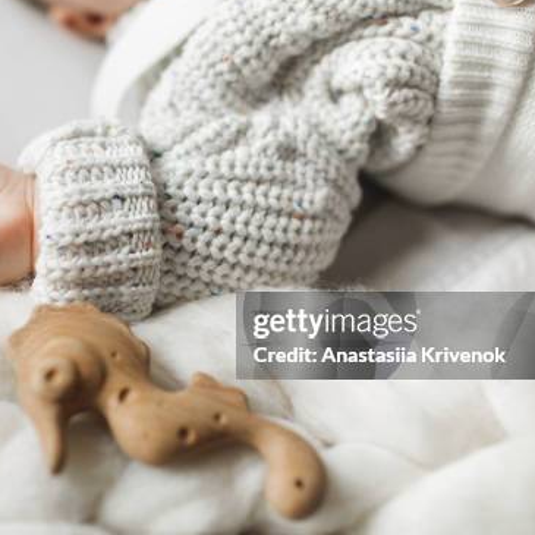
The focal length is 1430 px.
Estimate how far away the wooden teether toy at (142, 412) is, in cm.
38.4
